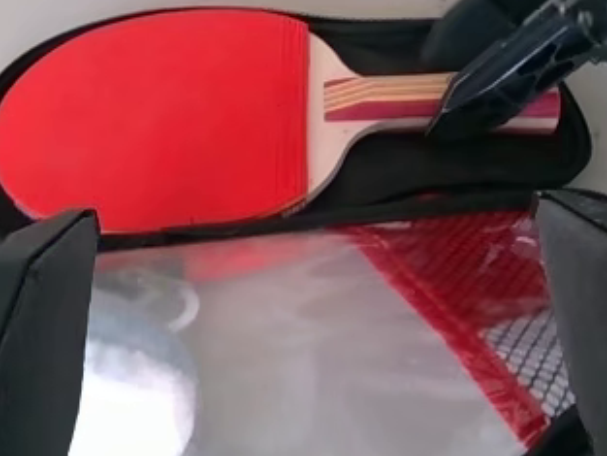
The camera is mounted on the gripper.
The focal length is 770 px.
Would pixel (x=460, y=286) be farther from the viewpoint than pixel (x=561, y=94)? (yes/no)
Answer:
No.
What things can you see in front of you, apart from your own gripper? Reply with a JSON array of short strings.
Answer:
["table tennis paddle", "black case", "clear plastic bag or sheet with red trim", "mesh material", "rounded pale object"]
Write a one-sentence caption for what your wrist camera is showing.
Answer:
A red table tennis paddle with a striped handle lies on a black case, above a clear plastic item with red trim.
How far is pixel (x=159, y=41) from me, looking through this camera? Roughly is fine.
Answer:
I'd estimate 391 millimeters.
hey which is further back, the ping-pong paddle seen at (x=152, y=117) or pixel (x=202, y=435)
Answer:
The ping-pong paddle seen at (x=152, y=117) is the farther one.
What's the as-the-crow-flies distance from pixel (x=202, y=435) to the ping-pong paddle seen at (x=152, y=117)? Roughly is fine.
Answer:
About 157 millimeters.
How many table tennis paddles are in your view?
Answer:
There is one table tennis paddle in view.
